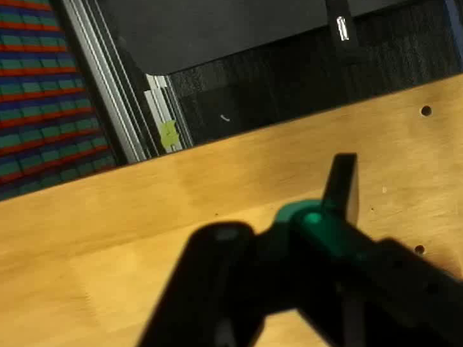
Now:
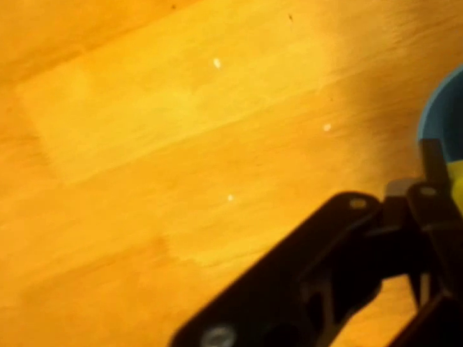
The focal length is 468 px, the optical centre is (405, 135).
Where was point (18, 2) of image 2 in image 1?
[81, 200]
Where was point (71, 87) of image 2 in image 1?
[122, 263]
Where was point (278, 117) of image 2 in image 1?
hidden
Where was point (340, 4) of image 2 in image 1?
hidden
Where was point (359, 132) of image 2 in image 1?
hidden
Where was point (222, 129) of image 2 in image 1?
hidden
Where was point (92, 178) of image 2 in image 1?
[133, 328]
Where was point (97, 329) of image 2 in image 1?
out of view
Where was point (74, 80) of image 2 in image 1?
[125, 258]
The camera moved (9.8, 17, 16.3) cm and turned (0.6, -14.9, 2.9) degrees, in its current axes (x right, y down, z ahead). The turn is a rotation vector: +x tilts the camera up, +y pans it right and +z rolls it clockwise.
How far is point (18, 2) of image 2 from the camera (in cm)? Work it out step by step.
Same point in image 1: (81, 200)
Lens distortion: small
With the camera's turn undone = (81, 200) rotated by (-0.6, 14.9, -2.9) degrees = (239, 208)
Shift in x = 239 - 18 = 221 px
Pixels from centre = 239 - 405 = -166 px
Depth = (focal length * move right - pixels from centre * move ahead) / shift = (468 * 9.8 - (-166) * 16.3) / 221 = (4586.4 - (-2705.8)) / 221 = 7292.2 / 221 = 33.0 cm
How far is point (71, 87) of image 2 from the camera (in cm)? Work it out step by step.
Same point in image 1: (122, 263)
Lens distortion: small
With the camera's turn undone = (122, 263) rotated by (-0.6, 14.9, -2.9) degrees = (274, 264)
Shift in x = 274 - 71 = 203 px
Pixels from centre = 274 - 405 = -131 px
Depth = (focal length * move right - pixels from centre * move ahead) / shift = (468 * 9.8 - (-131) * 16.3) / 203 = (4586.4 - (-2135.3)) / 203 = 6721.7 / 203 = 33.1 cm
